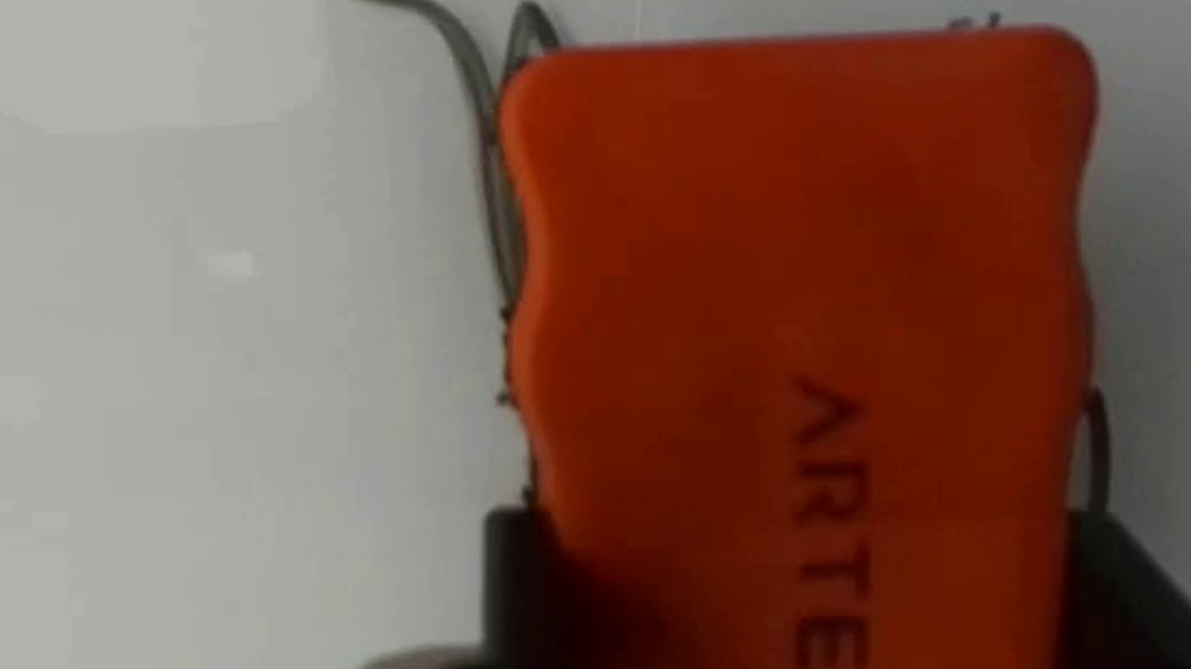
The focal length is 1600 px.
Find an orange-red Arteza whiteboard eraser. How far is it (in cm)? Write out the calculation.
Position in the image: (803, 318)
Edge pixels: (538, 495), (1065, 495)
Size in the image = 1065 - 538 = 527 px
Actual size: about 5.0 cm
Distance from the camera = focal length * actual size / size in the image = 1600 * 5.0 / 527 = 15.2 cm
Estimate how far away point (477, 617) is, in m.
0.21
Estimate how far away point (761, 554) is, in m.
0.15
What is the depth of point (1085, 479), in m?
0.21
